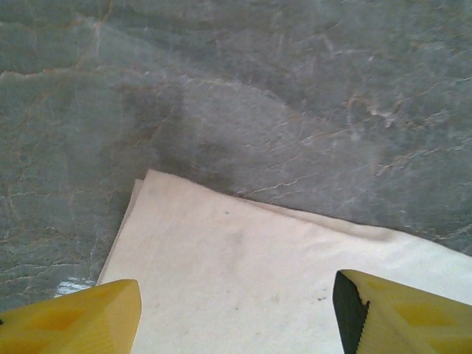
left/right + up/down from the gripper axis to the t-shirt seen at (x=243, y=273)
Move the gripper 0.5 centimeters right and 6.1 centimeters down.
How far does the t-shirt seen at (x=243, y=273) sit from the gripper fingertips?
9.2 centimeters, roughly.
